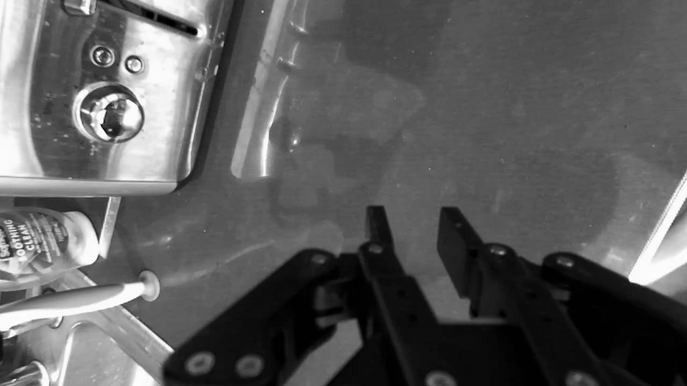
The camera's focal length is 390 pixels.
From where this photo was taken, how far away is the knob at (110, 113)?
About 241 mm.
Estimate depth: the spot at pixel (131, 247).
About 406 mm.
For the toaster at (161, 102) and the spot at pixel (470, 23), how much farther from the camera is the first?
About 37 mm.
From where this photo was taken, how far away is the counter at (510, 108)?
About 235 mm.
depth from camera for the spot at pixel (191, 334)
About 373 mm.
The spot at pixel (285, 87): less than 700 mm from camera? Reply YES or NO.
YES.
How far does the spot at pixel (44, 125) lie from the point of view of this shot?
About 229 mm.
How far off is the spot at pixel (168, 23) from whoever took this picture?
About 268 mm.
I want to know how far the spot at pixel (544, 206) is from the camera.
About 229 mm.
